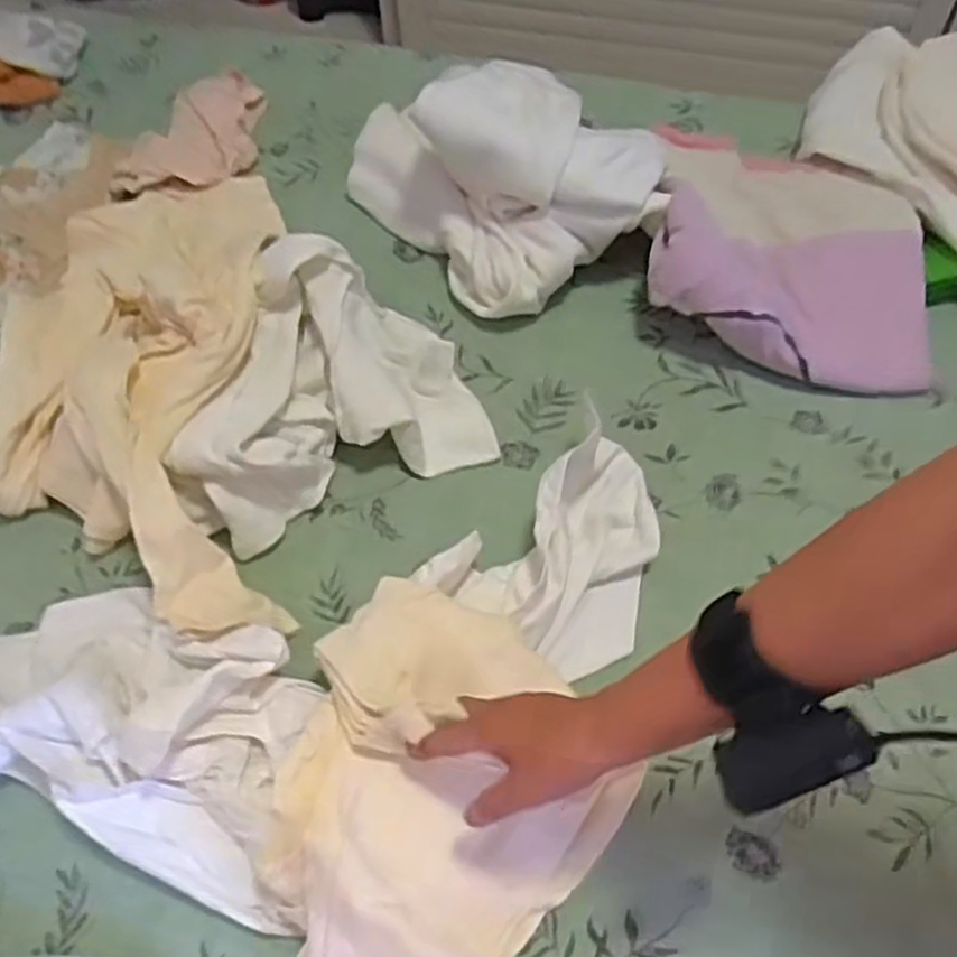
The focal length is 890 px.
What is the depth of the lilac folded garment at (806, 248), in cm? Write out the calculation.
Edges: (653, 237), (927, 312)
Physical size ≈ 28.8 cm
Apparent size = √((927 − 653)² + (312 − 237)²) = 284 px
Distance = focal length × physical size / apparent size = 890 × 28.8 / 284 = 90.3 cm
